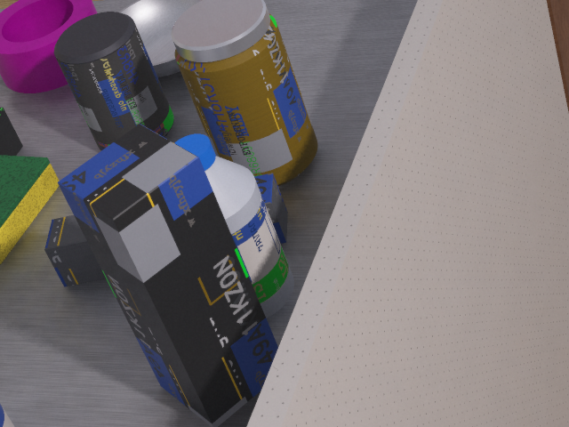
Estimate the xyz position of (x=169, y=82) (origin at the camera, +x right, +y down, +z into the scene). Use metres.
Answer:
(-0.108, -0.124, 1.305)

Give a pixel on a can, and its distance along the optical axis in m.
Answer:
(112, 77), 1.174 m

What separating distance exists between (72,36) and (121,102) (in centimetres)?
7.1

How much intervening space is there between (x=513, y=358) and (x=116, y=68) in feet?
1.380

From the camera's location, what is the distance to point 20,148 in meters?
1.288

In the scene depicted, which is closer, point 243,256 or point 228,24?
point 243,256

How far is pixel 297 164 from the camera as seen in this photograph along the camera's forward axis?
112.4cm

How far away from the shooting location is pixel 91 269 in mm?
1102

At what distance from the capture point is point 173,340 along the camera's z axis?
89.5 cm

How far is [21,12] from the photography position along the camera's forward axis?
55.13 inches

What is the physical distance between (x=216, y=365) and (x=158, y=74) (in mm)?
430

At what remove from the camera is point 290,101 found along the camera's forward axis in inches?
43.25

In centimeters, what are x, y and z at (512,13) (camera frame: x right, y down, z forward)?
(19.8, -17.3, 119.9)

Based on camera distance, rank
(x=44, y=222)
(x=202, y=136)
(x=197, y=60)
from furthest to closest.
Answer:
(x=44, y=222), (x=197, y=60), (x=202, y=136)

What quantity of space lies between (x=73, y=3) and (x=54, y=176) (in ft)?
0.777

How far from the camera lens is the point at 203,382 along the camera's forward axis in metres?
0.926

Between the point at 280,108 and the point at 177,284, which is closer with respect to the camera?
the point at 177,284

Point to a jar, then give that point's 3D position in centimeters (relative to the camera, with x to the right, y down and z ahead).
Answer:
(244, 87), at (-3.0, -9.7, 106.6)

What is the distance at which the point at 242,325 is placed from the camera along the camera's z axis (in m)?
0.929
